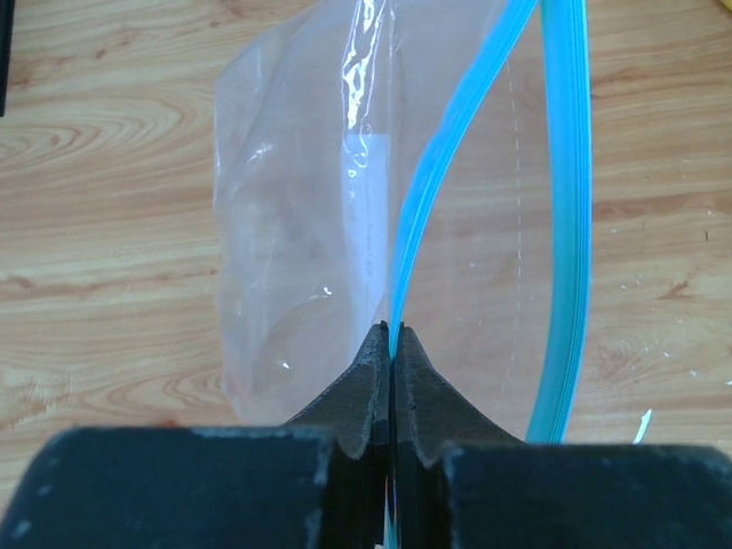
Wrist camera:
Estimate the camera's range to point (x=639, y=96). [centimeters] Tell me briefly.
Looks like 35.1 cm.
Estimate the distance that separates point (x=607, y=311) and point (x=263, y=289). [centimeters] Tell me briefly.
Roughly 24.8 cm.
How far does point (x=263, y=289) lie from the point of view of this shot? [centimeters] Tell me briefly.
Roughly 37.3 cm from the viewpoint.
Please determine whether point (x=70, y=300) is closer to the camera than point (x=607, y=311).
no
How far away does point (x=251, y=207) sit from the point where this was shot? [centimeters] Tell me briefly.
Somewhere near 37.9 cm.
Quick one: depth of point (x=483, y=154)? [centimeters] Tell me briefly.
36.1 cm, roughly.
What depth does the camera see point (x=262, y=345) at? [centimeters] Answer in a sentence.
It's roughly 36.6 cm from the lens.
